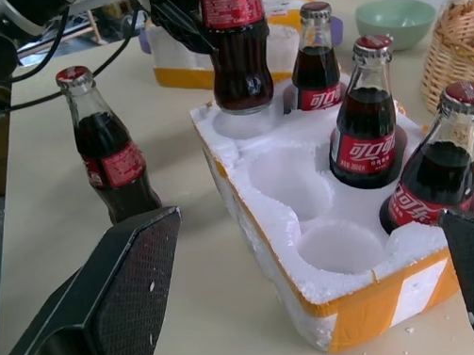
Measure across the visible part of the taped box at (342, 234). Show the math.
Physical size ~ 21.9 cm
Edge pixels: (270, 105), (393, 324)
Size in the image = sqrt((393 - 270)**2 + (324 - 105)**2) = 251 px
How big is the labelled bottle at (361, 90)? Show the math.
Physical size ~ 11.9 cm
Edge pixels: (361, 37), (363, 187)
Size in the image = sqrt((363 - 361)**2 + (187 - 37)**2) = 150 px
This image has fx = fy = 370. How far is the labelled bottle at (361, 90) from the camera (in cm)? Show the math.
Distance = focal length * physical size / size in the image = 370 * 11.9 / 150 = 29.4 cm
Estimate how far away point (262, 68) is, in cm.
32.5
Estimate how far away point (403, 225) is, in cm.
26.3
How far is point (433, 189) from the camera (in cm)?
24.0
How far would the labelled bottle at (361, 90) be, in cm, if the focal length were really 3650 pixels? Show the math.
Distance = focal length * physical size / size in the image = 3650 * 11.9 / 150 = 289.6 cm
